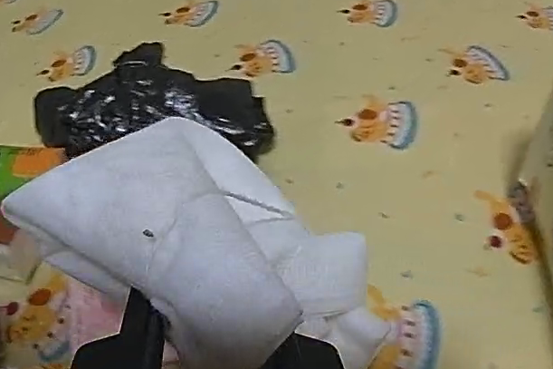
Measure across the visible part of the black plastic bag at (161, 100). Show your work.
True span ≈ 10.0 cm
Opposite edges: (34, 99), (262, 101)
Span in pixels = √((262 − 34)² + (101 − 99)²) = 228 px
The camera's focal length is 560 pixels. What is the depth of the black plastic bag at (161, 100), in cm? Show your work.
Distance = focal length × true span ÷ span in pixels = 560 × 10.0 ÷ 228 = 24.6 cm
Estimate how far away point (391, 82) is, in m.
0.269
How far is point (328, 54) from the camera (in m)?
0.297
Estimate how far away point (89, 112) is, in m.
0.225
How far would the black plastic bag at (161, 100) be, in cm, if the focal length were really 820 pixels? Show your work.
Distance = focal length × true span ÷ span in pixels = 820 × 10.0 ÷ 228 = 36.0 cm
